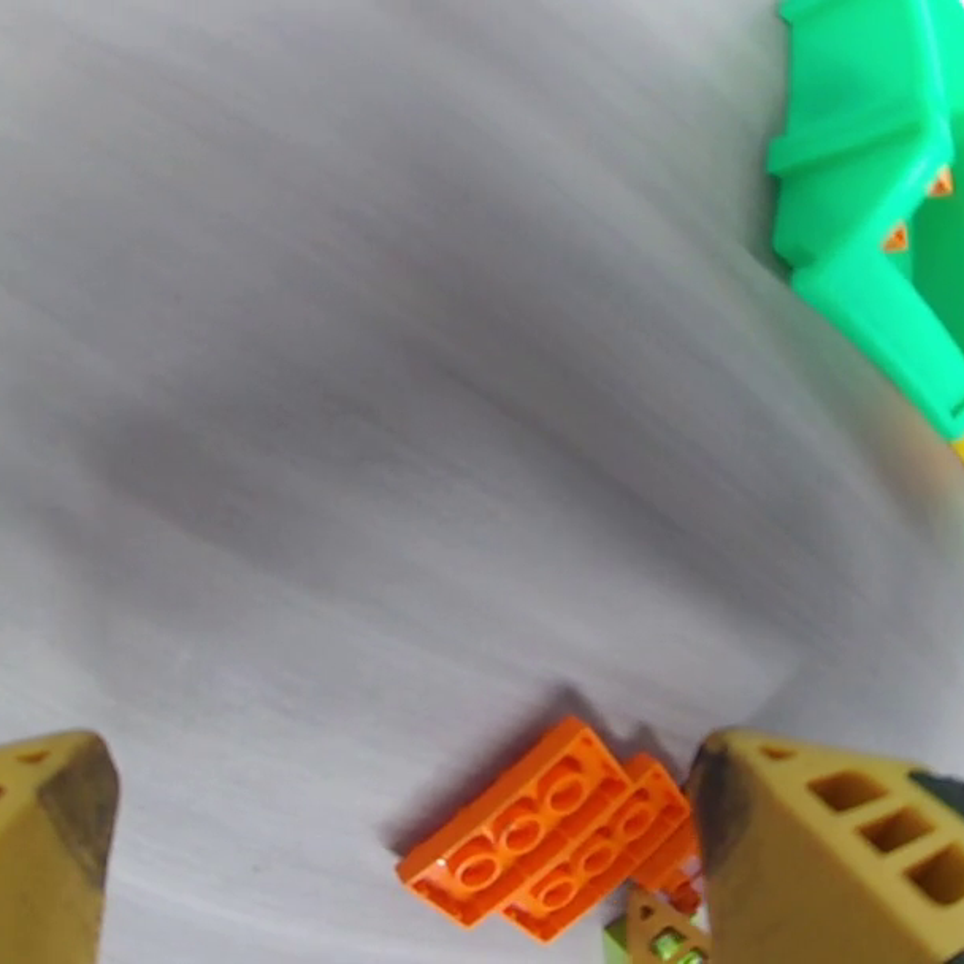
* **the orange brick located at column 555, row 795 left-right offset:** right by 4.4 centimetres
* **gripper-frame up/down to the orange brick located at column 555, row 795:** down by 7.3 centimetres
